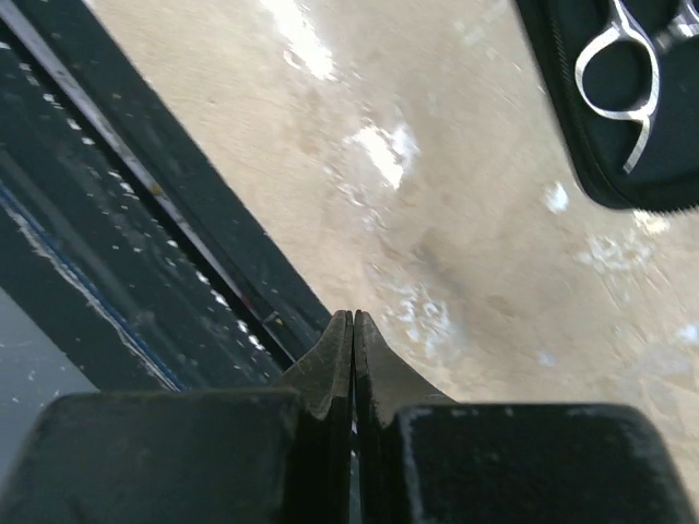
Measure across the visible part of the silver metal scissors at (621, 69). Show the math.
True size ≈ 2.6 cm
Edges: (582, 51), (660, 87)
Size in the image = √((660 - 582)² + (87 - 51)²) = 86 px
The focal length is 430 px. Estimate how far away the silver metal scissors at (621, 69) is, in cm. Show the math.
Distance from the camera = focal length × true size / size in the image = 430 × 2.6 / 86 = 13.0 cm
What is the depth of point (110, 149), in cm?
19.5
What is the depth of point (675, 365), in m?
0.174
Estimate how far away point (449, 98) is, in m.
0.154
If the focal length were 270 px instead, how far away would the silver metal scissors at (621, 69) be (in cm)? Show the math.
Distance from the camera = focal length × true size / size in the image = 270 × 2.6 / 86 = 8.2 cm
